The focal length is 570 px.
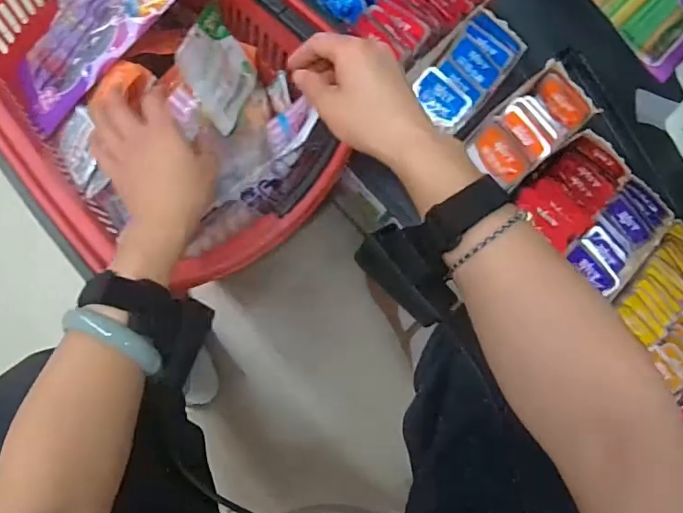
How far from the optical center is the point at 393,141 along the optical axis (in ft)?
1.137

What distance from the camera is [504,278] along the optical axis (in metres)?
0.319

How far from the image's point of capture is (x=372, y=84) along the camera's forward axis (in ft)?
1.176

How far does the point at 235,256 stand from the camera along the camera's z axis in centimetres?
47.6

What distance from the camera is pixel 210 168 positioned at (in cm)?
41.0

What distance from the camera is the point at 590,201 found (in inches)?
21.78

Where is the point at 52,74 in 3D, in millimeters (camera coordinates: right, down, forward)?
(-331, -202, 561)

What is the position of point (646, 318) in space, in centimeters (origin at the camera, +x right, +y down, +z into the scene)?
(33.0, 7.8, 54.6)

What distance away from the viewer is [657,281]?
54.9 cm

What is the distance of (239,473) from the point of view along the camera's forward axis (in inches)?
28.40

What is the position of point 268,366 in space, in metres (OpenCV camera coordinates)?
(-0.098, 0.155, 0.776)

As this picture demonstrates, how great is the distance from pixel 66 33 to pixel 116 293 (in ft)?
1.288

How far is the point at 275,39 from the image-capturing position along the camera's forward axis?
1.835 feet
